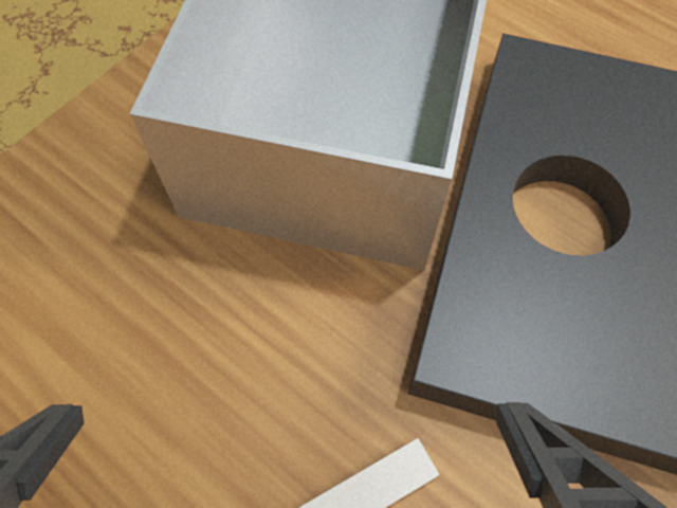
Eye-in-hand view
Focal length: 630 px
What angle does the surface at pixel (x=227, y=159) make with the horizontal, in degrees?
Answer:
90 degrees
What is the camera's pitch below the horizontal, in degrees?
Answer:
64 degrees
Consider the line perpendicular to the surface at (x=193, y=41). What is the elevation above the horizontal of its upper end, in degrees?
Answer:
0 degrees
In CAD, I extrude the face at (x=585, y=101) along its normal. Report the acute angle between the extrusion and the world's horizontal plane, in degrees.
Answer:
90 degrees
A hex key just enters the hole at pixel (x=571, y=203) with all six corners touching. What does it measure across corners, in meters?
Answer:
0.045 m
